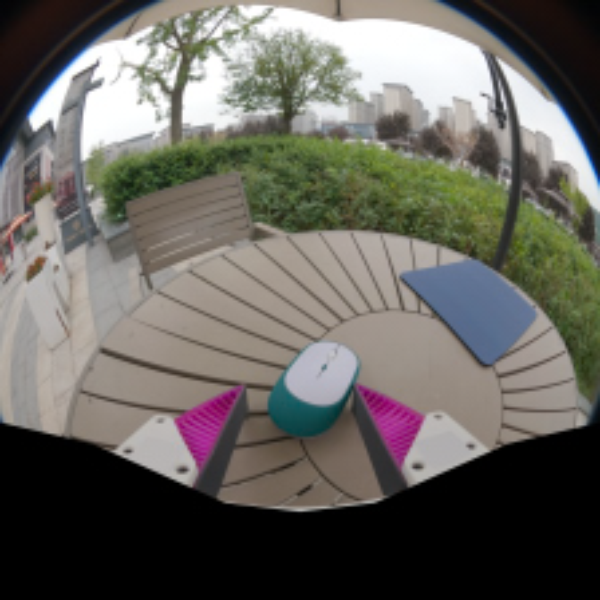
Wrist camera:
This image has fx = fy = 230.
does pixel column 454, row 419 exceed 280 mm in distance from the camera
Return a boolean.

False

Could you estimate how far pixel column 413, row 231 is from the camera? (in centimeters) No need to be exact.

143 cm.

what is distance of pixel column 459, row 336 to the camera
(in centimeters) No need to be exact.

24 cm.

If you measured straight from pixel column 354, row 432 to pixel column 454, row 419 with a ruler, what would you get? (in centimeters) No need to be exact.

10 cm.

